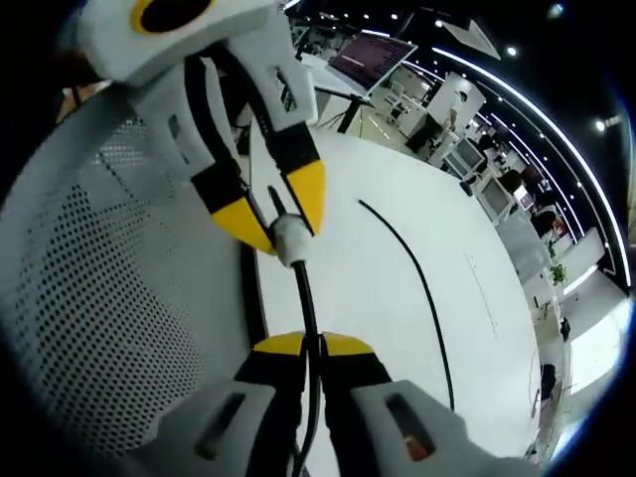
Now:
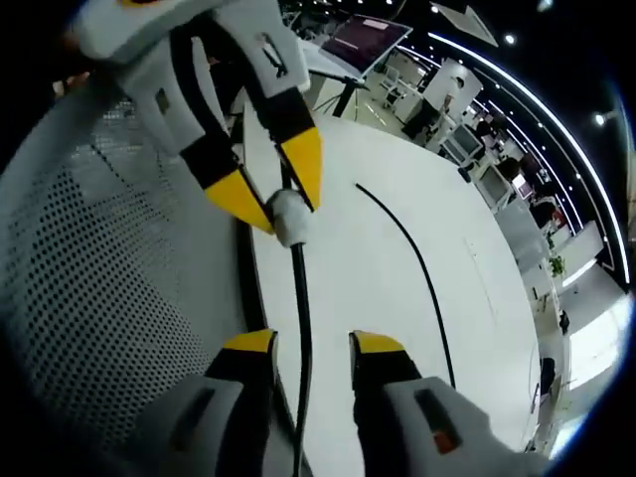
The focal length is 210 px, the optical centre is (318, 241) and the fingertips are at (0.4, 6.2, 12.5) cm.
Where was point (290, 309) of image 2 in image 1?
[295, 323]
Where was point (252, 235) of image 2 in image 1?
[256, 250]
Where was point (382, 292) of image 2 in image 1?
[381, 305]
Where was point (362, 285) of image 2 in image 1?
[362, 299]
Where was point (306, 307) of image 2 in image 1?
[312, 320]
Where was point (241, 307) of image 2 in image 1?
[244, 320]
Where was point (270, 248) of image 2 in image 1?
[272, 263]
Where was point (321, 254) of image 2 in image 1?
[323, 269]
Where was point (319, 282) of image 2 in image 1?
[322, 297]
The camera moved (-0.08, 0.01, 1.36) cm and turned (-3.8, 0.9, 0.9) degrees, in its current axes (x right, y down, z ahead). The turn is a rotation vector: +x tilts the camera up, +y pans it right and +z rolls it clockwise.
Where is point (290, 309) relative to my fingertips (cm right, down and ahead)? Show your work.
In image 1: (295, 323)
Lens distortion: small
Corrected for the turn = (295, 323) rotated by (3.8, -0.9, -0.9) degrees = (293, 308)
Disparity in x = 293 - 290 = 3 px, too small to triangulate
Depth ~ 24.1 cm
Right of the camera ~ -3.3 cm
Down from the camera ~ 8.2 cm
From the fingertips = (right, down, depth) - fingertips = (-3.3, 8.2, 24.1) - (0.4, 6.2, 12.5) = (-3.7, 2.0, 11.6) cm
Would the fingertips close on that exact spot? no
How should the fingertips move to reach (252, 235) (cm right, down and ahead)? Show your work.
In image 1: (256, 250)
Lens distortion: small
Corrected for the turn = (256, 250) rotated by (3.8, -0.9, -0.9) degrees = (252, 237)
Disparity in y = 237 - 235 = 2 px, too small to triangulate
Depth ~ 26.9 cm
Right of the camera = (x - centre x) * depth / focal length = (252 - 318) * 26.9 / 210 = -8.5 cm
Down from the camera = (y - centre y) * depth / focal length = (235 - 241) * 26.9 / 210 = -0.8 cm
From the fingertips = (right, down, depth) - fingertips = (-8.5, -0.8, 26.9) - (0.4, 6.2, 12.5) = (-8.9, -7.0, 14.4) cm
Would the fingertips close on that exact spot? no
